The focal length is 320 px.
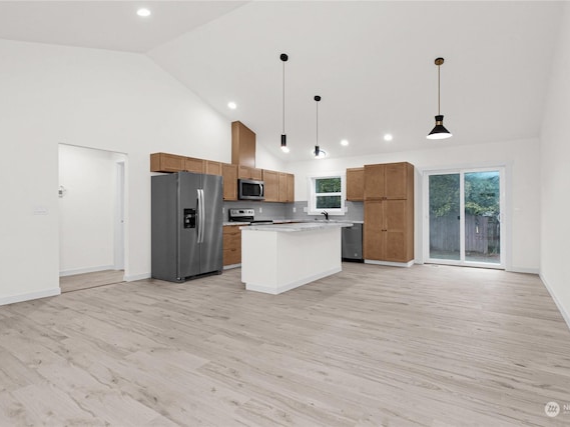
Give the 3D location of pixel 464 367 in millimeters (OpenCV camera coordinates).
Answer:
(1274, 1096, 2234)

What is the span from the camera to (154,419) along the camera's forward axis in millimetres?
1751

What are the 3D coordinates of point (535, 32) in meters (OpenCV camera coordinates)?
(2.93, -2.12, 3.64)

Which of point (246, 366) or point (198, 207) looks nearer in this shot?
point (246, 366)

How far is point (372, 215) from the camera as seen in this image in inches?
269

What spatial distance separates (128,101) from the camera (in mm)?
5253

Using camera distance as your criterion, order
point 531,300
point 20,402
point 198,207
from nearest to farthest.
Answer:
1. point 20,402
2. point 531,300
3. point 198,207

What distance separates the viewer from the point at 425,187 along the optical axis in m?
6.85

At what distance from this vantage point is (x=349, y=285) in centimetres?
482

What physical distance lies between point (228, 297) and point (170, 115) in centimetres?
355

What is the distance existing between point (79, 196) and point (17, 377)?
455cm

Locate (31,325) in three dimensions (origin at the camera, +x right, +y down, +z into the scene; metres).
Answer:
(-2.49, 1.10, 3.28)

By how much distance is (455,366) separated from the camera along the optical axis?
225cm

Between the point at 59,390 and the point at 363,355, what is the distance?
2046 millimetres

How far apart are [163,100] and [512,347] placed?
596cm

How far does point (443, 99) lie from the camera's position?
5071 millimetres

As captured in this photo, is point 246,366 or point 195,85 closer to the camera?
point 246,366

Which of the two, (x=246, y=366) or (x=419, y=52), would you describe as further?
(x=419, y=52)

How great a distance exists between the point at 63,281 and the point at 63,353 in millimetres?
3261

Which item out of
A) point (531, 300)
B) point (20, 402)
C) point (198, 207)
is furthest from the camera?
point (198, 207)

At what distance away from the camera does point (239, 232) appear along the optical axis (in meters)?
6.51

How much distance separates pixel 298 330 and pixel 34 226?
370 centimetres

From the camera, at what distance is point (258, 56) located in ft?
16.3
